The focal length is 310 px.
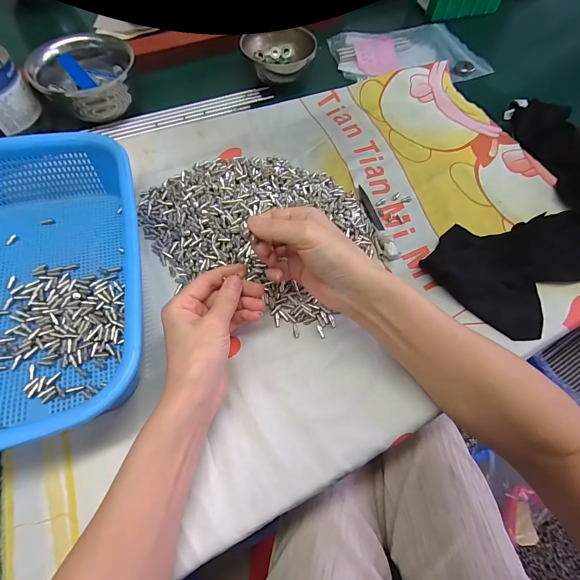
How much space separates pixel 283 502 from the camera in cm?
24.6

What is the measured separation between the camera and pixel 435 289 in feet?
1.07

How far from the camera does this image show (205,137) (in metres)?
0.41

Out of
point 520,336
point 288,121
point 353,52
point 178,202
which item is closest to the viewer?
point 520,336

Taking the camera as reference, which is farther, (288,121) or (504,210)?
(288,121)

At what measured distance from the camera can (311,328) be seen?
0.30 meters

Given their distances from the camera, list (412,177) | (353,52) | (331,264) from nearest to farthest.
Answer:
(331,264)
(412,177)
(353,52)

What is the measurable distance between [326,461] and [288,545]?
0.24 metres

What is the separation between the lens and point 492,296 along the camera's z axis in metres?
0.31

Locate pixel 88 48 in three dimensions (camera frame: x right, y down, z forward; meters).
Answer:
(-0.259, -0.311, 0.403)

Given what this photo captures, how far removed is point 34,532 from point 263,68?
563 millimetres

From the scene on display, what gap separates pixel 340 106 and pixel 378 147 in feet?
0.31

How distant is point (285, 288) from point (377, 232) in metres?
0.12

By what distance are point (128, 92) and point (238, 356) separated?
37.9cm

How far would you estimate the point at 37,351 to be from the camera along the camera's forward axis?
0.28 metres

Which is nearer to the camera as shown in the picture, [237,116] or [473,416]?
[473,416]

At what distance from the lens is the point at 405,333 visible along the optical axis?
0.24 m

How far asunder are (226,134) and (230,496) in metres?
0.41

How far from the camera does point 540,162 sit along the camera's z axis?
1.336ft

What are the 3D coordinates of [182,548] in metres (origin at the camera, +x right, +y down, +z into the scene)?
(-0.078, 0.189, 0.229)

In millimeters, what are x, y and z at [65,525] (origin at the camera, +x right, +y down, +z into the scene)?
(-168, 176, 234)

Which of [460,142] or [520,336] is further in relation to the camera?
[460,142]

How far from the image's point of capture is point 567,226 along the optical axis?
0.35m
